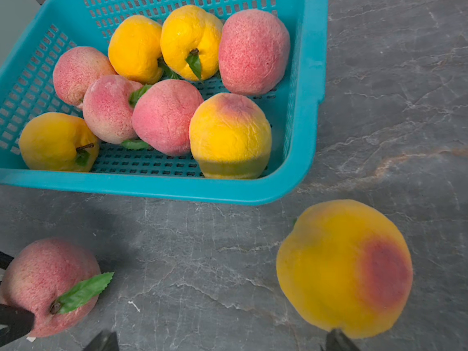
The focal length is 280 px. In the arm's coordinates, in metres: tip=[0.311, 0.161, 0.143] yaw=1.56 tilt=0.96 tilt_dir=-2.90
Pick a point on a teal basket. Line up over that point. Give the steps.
Teal basket: at (133, 185)
Where the gripper would land: (284, 309)
Error right in the image ~ -0.076 m
Error up in the image ~ 0.067 m
Image right, in the arm's axes = (cos(yaw), sin(yaw)) = (cos(1.56), sin(1.56)) = (0.011, 1.000)
Image up, in the arm's axes = (-sin(yaw), cos(yaw)) = (-1.000, 0.011)
Move = error right * image right + error up * image up = -0.076 * (0.011, 1.000) + 0.067 * (-1.000, 0.011) = (-0.068, -0.075) m
New position = tip + move = (0.311, 0.161) + (-0.068, -0.075) = (0.243, 0.086) m
Length of the move = sqrt((-0.068)**2 + (-0.075)**2) = 0.101 m
Lined up to begin with (within 0.02 m)? 0.101 >= 0.02, so no
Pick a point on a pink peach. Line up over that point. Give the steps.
Pink peach: at (48, 284)
Where the gripper would land: (284, 309)
Error right in the image ~ -0.172 m
Error up in the image ~ 0.015 m
Image right, in the arm's axes = (cos(yaw), sin(yaw)) = (cos(1.56), sin(1.56)) = (0.011, 1.000)
Image up, in the arm's axes = (-sin(yaw), cos(yaw)) = (-1.000, 0.011)
Move = error right * image right + error up * image up = -0.172 * (0.011, 1.000) + 0.015 * (-1.000, 0.011) = (-0.017, -0.172) m
New position = tip + move = (0.311, 0.161) + (-0.017, -0.172) = (0.294, -0.011) m
Length of the move = sqrt((-0.017)**2 + (-0.172)**2) = 0.173 m
Lined up to begin with (within 0.02 m)? 0.173 >= 0.02, so no
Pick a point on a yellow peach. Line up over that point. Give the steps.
Yellow peach: at (344, 266)
Where the gripper would land: (284, 309)
Error right in the image ~ 0.044 m
Error up in the image ~ 0.020 m
Image right, in the arm's axes = (cos(yaw), sin(yaw)) = (cos(1.56), sin(1.56)) = (0.011, 1.000)
Image up, in the arm's axes = (-sin(yaw), cos(yaw)) = (-1.000, 0.011)
Move = error right * image right + error up * image up = 0.044 * (0.011, 1.000) + 0.020 * (-1.000, 0.011) = (-0.020, 0.044) m
New position = tip + move = (0.311, 0.161) + (-0.020, 0.044) = (0.291, 0.205) m
Length of the move = sqrt((-0.020)**2 + 0.044**2) = 0.048 m
Lined up to begin with (within 0.02 m)? 0.048 >= 0.02, so no
